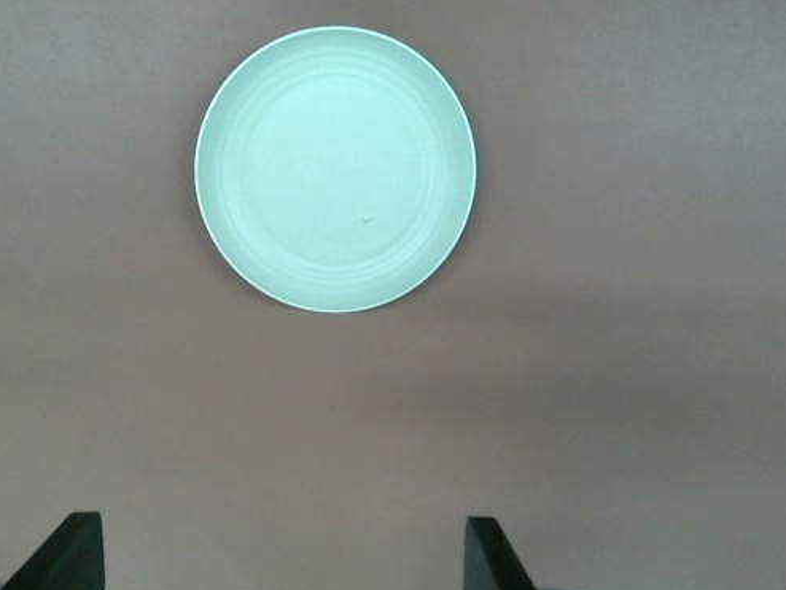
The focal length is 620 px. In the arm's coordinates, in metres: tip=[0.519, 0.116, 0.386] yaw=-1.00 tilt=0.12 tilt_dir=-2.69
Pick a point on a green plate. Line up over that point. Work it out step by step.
Green plate: at (336, 169)
Where the gripper would land: (319, 274)
Gap right in the picture ≈ 0.015 m
Gap up in the picture ≈ 0.087 m
Picture right, in the arm's axes = (cos(yaw), sin(yaw)) = (cos(-1.00), sin(-1.00)) = (0.540, -0.841)
Picture up, in the arm's axes = (-sin(yaw), cos(yaw)) = (0.841, 0.540)
Move = gap right · picture right + gap up · picture up = 0.015 · (0.540, -0.841) + 0.087 · (0.841, 0.540) = (0.081, 0.034) m
Target = tip + move = (0.519, 0.116) + (0.081, 0.034) = (0.600, 0.150) m
Distance to move = √(0.081² + 0.034²) = 0.088 m
Lined up to begin with (within 0.02 m)? 0.088 ≥ 0.02, so no
